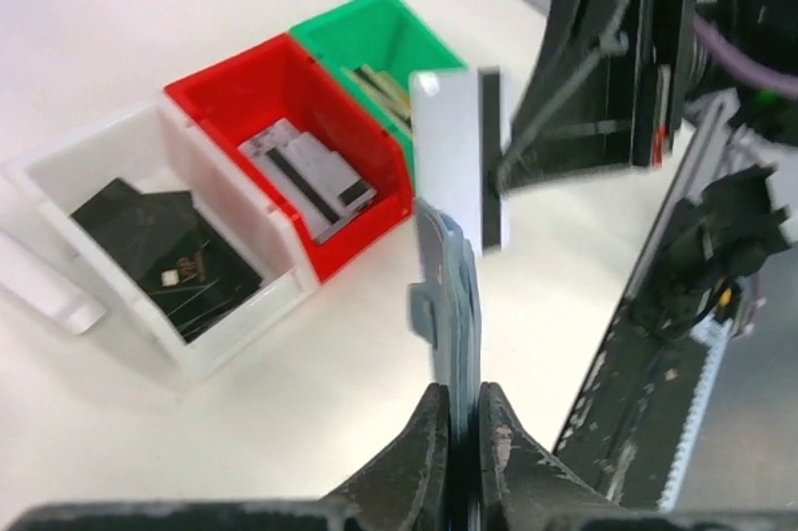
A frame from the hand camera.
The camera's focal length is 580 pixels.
Q: Which side of the image centre has room free of the white bin seen at (144, 146), right or left?
A: right
Q: The white bin seen at (144, 146) gets reached by a sideways scan starting at the image centre if the scan goes which way, right or left?
A: left
